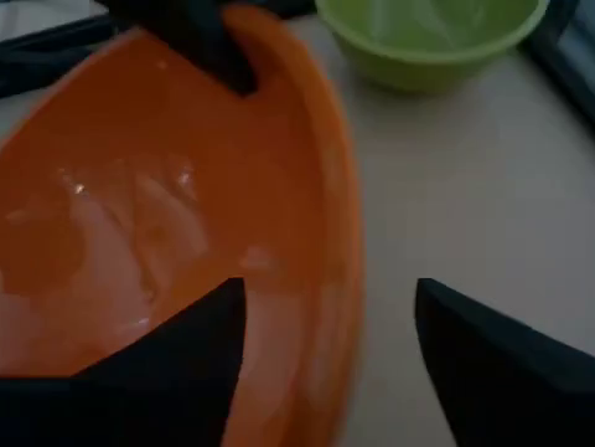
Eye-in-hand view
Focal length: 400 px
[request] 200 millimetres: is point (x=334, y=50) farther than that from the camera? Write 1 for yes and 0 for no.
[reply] 1
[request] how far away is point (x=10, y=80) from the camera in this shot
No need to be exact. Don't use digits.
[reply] four hundred sixteen millimetres
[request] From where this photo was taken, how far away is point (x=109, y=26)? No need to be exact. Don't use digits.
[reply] four hundred twenty-seven millimetres
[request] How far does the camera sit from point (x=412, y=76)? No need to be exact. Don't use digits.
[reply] three hundred thirty millimetres
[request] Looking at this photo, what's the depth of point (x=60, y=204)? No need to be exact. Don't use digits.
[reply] one hundred ninety-five millimetres
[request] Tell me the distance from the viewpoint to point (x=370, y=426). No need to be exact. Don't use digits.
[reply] two hundred sixty millimetres
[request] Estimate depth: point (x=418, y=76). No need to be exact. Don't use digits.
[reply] three hundred twenty-eight millimetres
